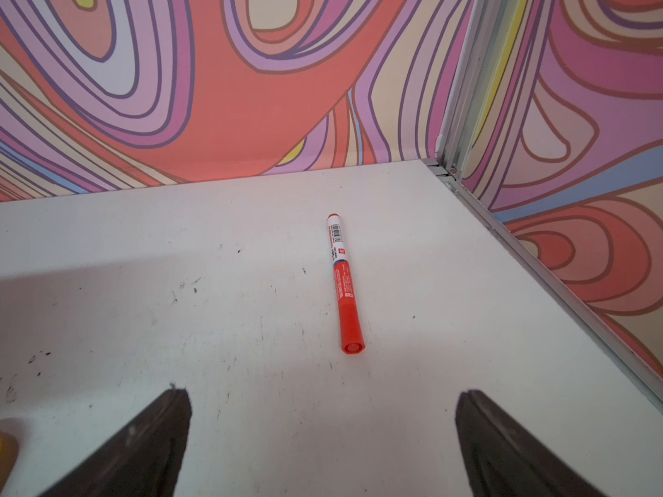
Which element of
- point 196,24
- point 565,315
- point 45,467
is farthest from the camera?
point 196,24

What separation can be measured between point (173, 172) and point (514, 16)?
1.532 feet

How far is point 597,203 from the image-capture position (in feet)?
0.84

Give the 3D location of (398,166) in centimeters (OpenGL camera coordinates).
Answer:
(9.8, 11.2, -41.1)

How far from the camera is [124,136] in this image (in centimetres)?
36.0

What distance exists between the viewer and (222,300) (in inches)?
9.33

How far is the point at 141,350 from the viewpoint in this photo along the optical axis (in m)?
0.20

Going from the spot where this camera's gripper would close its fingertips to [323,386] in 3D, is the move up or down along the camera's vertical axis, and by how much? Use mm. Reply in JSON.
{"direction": "down", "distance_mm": 36}

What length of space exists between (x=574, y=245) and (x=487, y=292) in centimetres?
11.8

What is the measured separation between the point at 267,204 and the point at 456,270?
22.2 cm

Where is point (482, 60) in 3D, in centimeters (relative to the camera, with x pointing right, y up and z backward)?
(19.4, 22.4, -35.8)

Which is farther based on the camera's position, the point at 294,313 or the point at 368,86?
the point at 368,86

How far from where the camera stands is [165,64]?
327 mm

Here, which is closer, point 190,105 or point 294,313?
point 294,313

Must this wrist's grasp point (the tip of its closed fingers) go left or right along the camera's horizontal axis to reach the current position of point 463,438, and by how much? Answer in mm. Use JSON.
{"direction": "right", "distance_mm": 44}

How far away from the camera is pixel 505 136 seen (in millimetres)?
347

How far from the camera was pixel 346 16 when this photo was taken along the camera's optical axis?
331mm

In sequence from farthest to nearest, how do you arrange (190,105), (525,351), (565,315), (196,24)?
1. (190,105)
2. (196,24)
3. (565,315)
4. (525,351)

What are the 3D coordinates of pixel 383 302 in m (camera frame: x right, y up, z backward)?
(0.044, -0.042, -0.235)

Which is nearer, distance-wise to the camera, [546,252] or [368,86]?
[546,252]

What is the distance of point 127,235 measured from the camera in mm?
299

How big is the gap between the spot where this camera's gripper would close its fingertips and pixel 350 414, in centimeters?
9.2

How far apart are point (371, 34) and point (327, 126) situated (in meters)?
0.12

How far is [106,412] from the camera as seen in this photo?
17.3 cm

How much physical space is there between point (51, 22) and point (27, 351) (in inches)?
12.40

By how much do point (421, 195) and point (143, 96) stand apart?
0.36 m

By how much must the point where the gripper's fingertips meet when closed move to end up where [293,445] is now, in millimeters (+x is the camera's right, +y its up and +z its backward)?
(-22, -57, -67)
